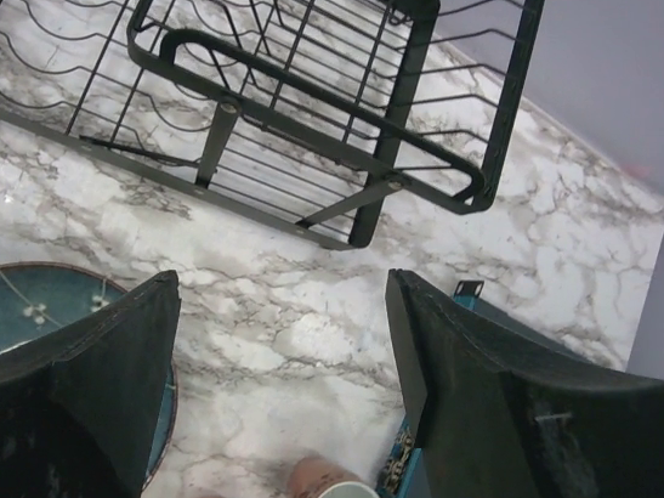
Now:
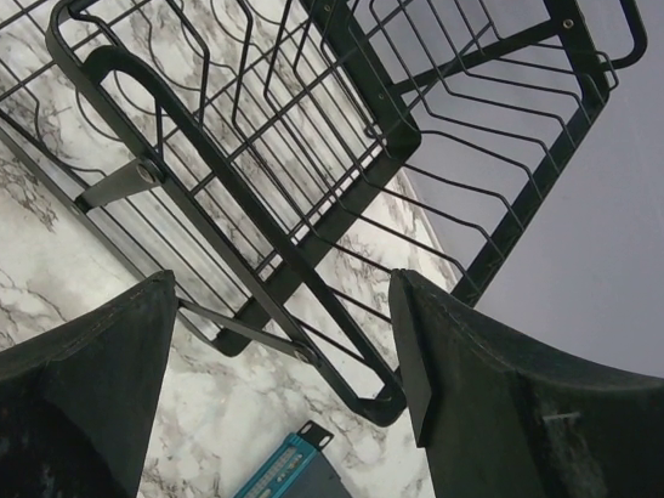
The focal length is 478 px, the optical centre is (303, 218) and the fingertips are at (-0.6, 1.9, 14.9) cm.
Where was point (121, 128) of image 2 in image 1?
[200, 86]
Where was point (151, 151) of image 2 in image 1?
[225, 90]
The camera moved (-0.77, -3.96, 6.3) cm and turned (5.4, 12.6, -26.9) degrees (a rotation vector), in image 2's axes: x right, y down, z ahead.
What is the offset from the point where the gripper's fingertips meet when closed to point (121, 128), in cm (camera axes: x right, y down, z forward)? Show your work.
Same point in image 1: (200, 86)
Lens distortion: small
With the camera's turn undone = (200, 86) rotated by (-5.4, -12.6, 26.9) degrees = (156, 68)
Parallax in y = 68 - 128 = -60 px
Pixels from centre = 68 - 218 = -150 px
Depth = (focal length · move down - pixels from centre · move ahead) / parallax = (478 · (-3.96) - (-150) · 6.3) / (-60) = (-1892.88 - (-945)) / (-60) = -947.88 / (-60) = 15.8 cm
Right of the camera = (x - centre x) · depth / focal length = (121 - 303) · 15.8 / 478 = -6.0 cm
Down from the camera = (y - centre y) · depth / focal length = (128 - 218) · 15.8 / 478 = -3.0 cm
From the fingertips = (right, down, depth) - fingertips = (-6.0, -3.0, 15.8) - (-0.6, 1.9, 14.9) = (-5.4, -4.9, 0.9) cm
Between the fingers? no
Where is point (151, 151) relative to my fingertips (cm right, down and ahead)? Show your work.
Same point in image 1: (225, 90)
Lens distortion: small
With the camera's turn undone = (225, 90) rotated by (-5.4, -12.6, 26.9) degrees = (178, 85)
Parallax in y = 85 - 151 = -66 px
Pixels from centre = 85 - 218 = -133 px
Depth = (focal length · move down - pixels from centre · move ahead) / parallax = (478 · (-3.96) - (-133) · 6.3) / (-66) = (-1892.88 - (-837.9)) / (-66) = -1054.98 / (-66) = 16.0 cm
Right of the camera = (x - centre x) · depth / focal length = (151 - 303) · 16.0 / 478 = -5.1 cm
Down from the camera = (y - centre y) · depth / focal length = (151 - 218) · 16.0 / 478 = -2.2 cm
From the fingertips = (right, down, depth) - fingertips = (-5.1, -2.2, 16.0) - (-0.6, 1.9, 14.9) = (-4.5, -4.1, 1.1) cm
Between the fingers? no
